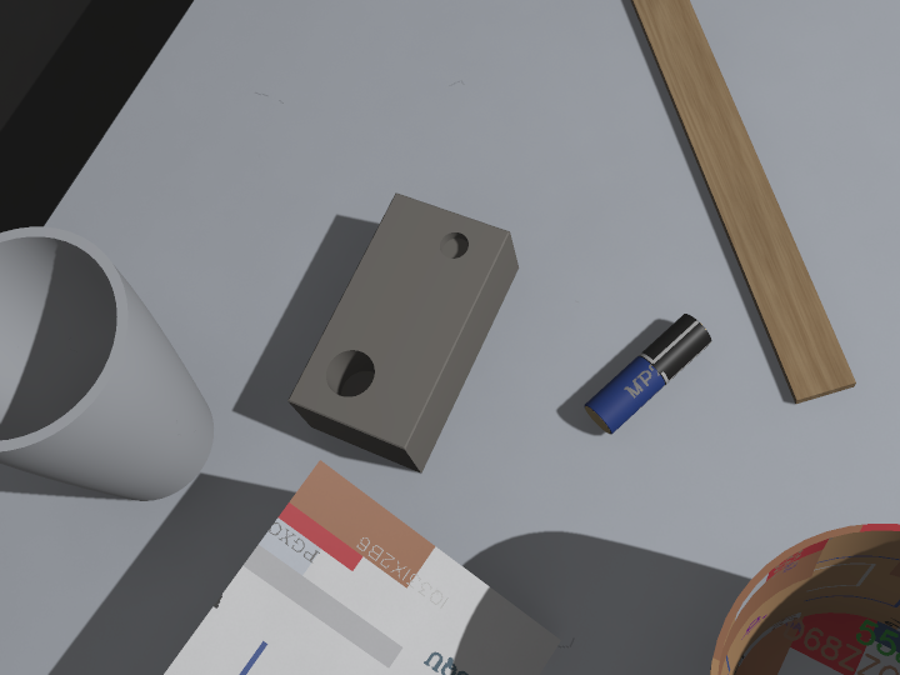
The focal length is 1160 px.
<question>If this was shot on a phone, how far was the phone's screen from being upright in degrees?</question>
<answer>66</answer>
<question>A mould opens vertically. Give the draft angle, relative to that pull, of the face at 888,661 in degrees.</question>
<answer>90</answer>
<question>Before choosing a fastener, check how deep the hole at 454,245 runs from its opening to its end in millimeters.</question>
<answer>5</answer>
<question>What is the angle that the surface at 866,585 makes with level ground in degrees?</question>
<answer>84</answer>
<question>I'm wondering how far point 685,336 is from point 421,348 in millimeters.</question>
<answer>93</answer>
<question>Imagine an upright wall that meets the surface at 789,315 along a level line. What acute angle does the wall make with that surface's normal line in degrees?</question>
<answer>0</answer>
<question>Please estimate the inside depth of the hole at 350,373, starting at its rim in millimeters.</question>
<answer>21</answer>
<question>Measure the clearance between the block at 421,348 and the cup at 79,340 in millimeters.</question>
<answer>34</answer>
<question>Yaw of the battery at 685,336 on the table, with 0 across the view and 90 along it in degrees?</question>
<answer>41</answer>
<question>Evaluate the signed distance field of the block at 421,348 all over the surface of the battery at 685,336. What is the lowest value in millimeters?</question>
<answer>46</answer>
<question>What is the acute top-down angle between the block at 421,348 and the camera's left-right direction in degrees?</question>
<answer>65</answer>
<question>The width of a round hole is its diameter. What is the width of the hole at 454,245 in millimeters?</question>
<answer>11</answer>
